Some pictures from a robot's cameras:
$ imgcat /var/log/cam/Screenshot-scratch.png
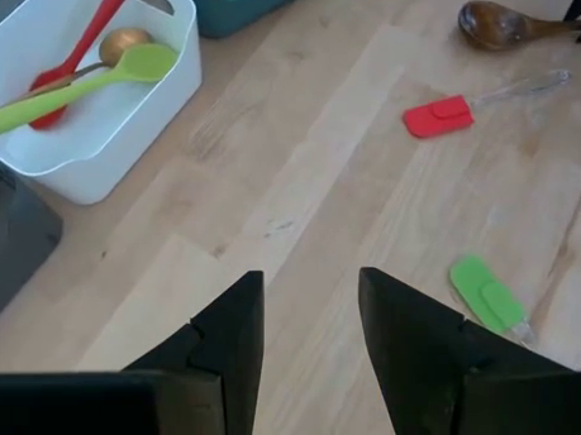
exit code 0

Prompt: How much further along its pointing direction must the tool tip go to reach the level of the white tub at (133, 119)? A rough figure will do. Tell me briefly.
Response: Approximately 248 millimeters.

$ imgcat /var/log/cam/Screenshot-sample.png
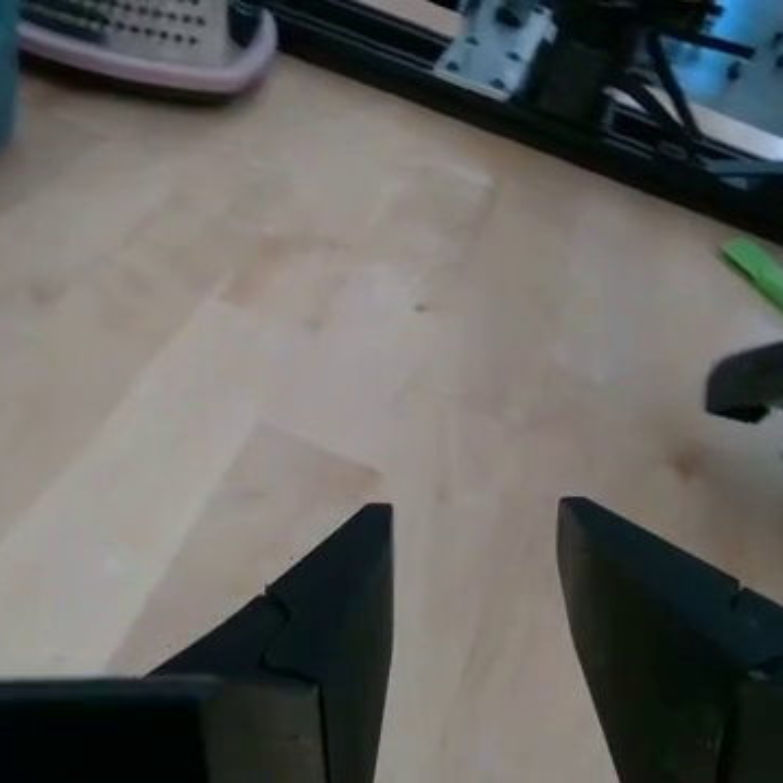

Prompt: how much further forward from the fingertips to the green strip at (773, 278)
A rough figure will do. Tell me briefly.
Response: 305 millimeters from the fingertips.

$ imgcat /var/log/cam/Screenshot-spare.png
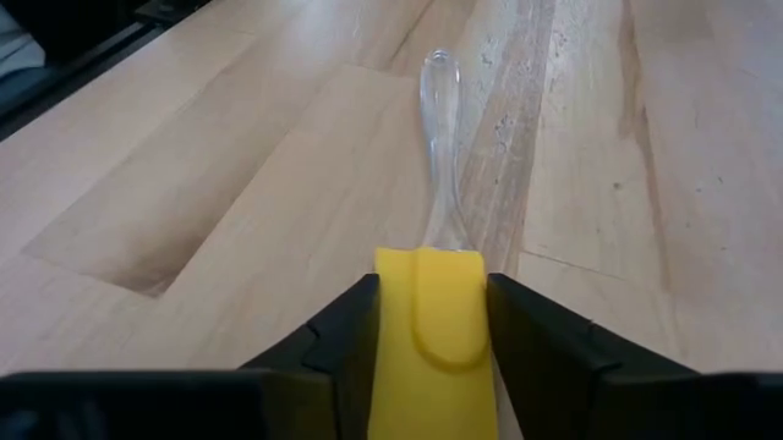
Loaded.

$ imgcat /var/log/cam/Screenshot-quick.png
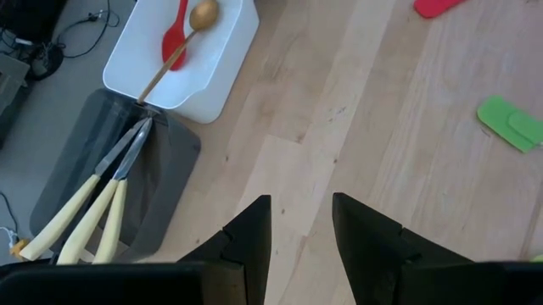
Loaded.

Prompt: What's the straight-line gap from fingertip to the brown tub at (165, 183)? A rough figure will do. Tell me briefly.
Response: Distance is 254 millimeters.

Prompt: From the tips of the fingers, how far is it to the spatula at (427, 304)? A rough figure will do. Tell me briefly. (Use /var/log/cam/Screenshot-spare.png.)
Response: The fingertips are 9 millimeters from the spatula at (427, 304).

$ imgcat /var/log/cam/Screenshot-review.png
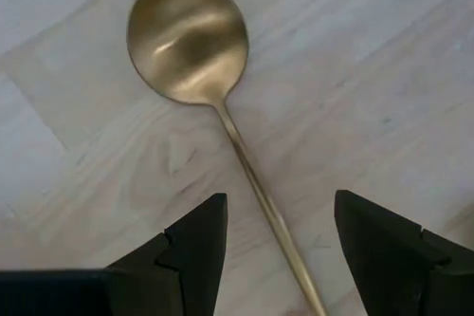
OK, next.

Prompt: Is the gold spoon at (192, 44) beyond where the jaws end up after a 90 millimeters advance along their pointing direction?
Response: No

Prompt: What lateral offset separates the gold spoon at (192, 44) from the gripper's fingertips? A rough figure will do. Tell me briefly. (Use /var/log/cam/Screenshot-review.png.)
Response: It comes to 35 millimeters to the left.

